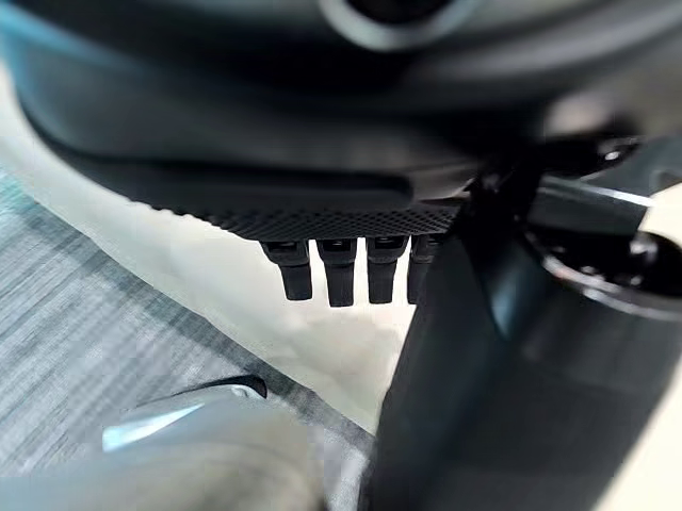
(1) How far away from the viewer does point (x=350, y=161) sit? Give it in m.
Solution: Depth: 0.06 m.
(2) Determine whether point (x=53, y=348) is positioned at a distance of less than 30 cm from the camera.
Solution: no
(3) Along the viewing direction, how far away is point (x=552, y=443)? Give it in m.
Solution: Roughly 0.06 m from the viewpoint.
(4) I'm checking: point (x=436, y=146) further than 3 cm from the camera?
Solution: yes
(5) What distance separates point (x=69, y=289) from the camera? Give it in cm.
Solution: Close to 63 cm.
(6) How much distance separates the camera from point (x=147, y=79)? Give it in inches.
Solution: About 2 in from the camera.
